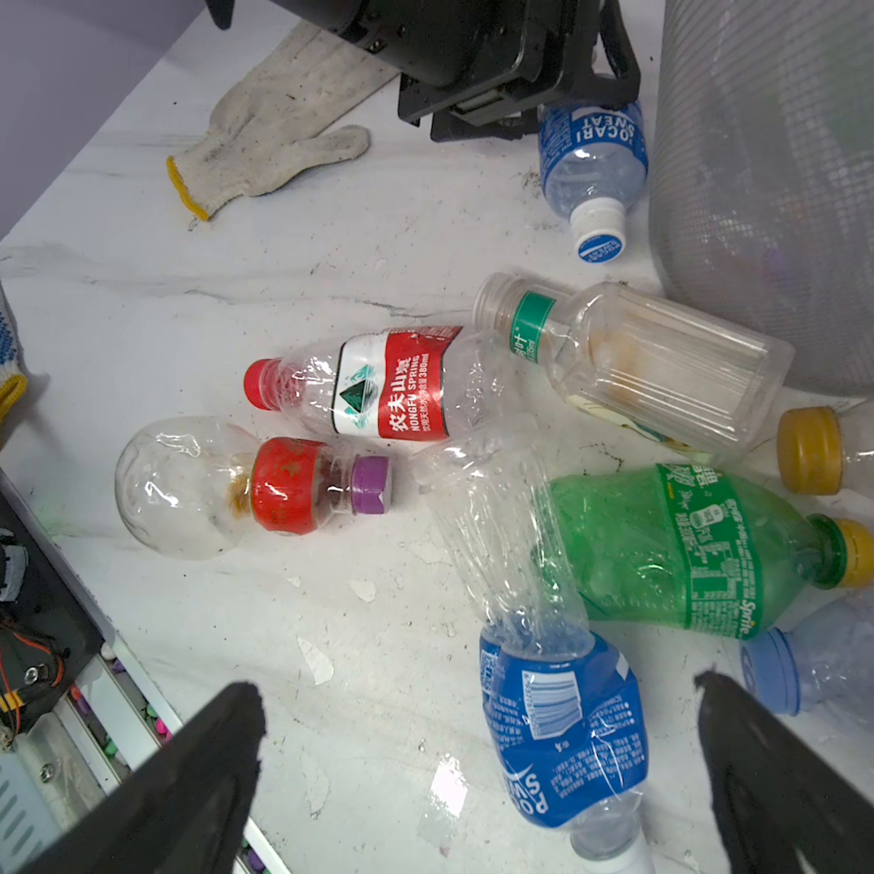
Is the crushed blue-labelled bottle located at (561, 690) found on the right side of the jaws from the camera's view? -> Yep
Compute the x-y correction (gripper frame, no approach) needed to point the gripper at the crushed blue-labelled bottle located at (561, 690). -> Right 0.037 m; down 0.090 m
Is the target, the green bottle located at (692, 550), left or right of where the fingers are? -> Right
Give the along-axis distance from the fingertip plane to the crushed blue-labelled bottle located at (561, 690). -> Around 0.069 m
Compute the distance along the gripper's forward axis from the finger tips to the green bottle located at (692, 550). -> Around 0.104 m
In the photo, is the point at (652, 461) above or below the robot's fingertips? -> Above
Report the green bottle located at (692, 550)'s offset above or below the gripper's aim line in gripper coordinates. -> Down 0.055 m
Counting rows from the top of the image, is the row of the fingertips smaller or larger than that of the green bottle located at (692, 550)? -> Larger
